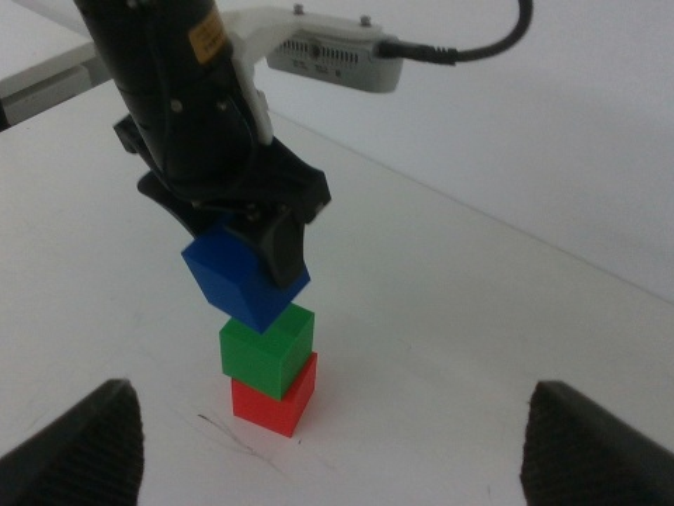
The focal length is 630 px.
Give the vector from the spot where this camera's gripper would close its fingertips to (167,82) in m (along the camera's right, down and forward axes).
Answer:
(-0.069, -0.103, 0.140)

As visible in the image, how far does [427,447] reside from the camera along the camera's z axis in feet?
1.610

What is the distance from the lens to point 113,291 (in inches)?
22.49

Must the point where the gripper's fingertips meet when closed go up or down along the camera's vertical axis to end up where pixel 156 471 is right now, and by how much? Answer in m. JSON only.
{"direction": "down", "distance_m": 0.126}

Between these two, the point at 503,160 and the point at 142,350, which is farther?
the point at 503,160

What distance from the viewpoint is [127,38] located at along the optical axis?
0.802ft

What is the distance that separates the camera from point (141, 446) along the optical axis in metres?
0.116

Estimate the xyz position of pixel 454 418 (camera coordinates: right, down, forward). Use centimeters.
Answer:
(9.3, 13.1, 51.2)

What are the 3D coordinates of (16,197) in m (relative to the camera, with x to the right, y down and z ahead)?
(-0.337, -0.058, 0.649)

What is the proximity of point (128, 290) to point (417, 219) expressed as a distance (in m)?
0.307

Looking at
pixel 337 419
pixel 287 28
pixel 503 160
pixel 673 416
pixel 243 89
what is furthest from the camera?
pixel 503 160

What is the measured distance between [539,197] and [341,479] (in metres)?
0.353

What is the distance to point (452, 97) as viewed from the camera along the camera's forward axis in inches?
25.58

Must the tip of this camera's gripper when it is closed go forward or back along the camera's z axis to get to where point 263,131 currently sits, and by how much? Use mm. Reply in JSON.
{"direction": "forward", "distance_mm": 177}

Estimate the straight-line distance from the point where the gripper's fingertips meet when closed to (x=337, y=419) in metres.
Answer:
0.393

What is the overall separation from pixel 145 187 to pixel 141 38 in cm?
11.3

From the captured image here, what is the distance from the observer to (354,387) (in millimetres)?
524

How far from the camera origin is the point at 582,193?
0.625m

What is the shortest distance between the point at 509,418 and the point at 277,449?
0.188 metres

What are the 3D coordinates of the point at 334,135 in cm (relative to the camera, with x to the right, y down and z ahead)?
(-0.3, -14.3, 77.4)

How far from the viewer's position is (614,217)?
24.41 inches

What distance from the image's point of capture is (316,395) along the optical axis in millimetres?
514

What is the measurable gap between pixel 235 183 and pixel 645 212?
44.4cm

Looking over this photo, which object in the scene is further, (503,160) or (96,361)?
(503,160)

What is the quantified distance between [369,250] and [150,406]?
265 millimetres

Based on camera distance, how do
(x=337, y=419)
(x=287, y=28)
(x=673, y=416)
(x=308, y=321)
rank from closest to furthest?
(x=287, y=28), (x=308, y=321), (x=337, y=419), (x=673, y=416)

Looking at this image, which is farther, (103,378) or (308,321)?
(103,378)
